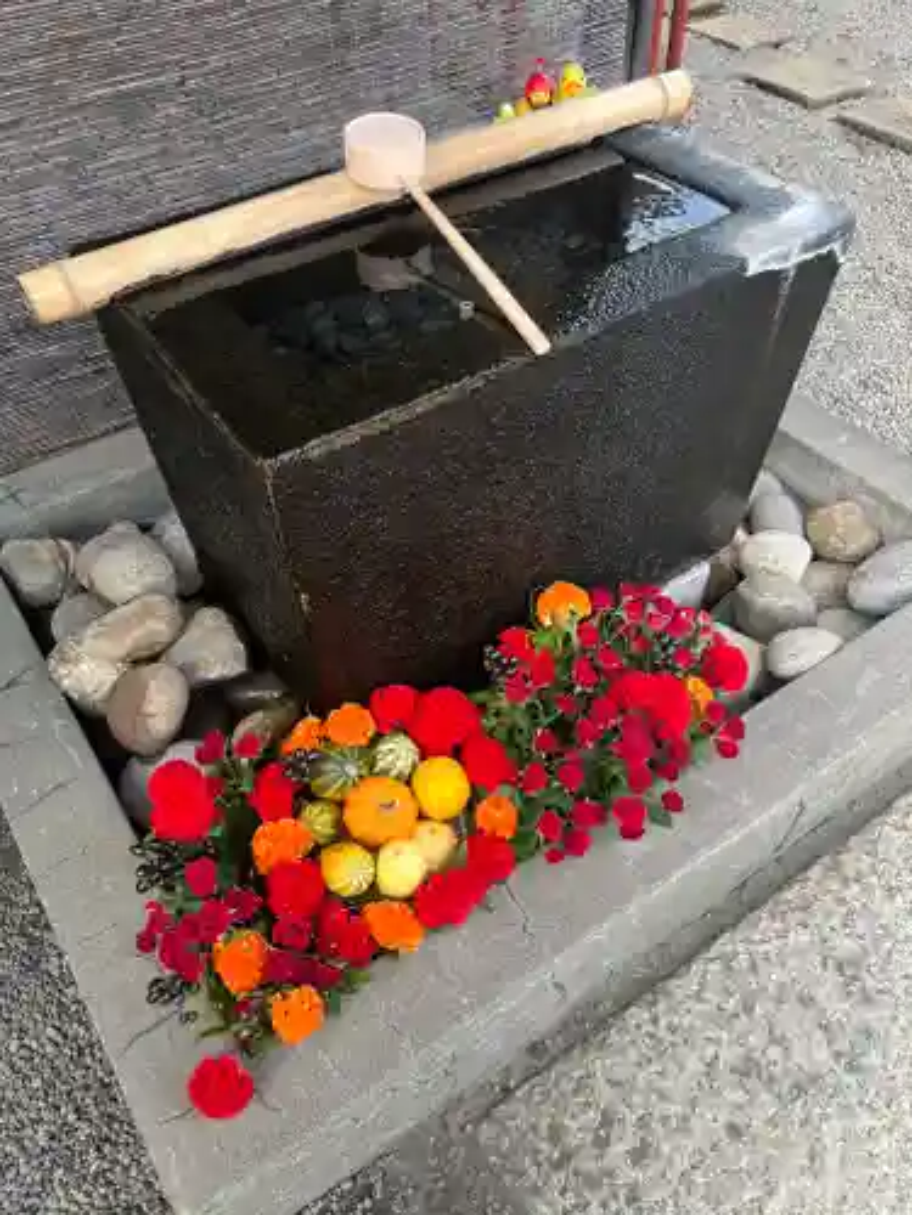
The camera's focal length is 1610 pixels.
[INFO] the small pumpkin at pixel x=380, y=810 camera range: 1.8 meters
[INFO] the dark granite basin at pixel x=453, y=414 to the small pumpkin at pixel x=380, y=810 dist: 0.4 meters
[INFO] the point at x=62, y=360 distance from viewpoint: 2.4 meters
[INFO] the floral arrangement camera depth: 1.8 meters
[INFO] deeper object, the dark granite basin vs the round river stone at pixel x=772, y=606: the round river stone
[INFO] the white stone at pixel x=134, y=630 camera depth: 2.1 meters
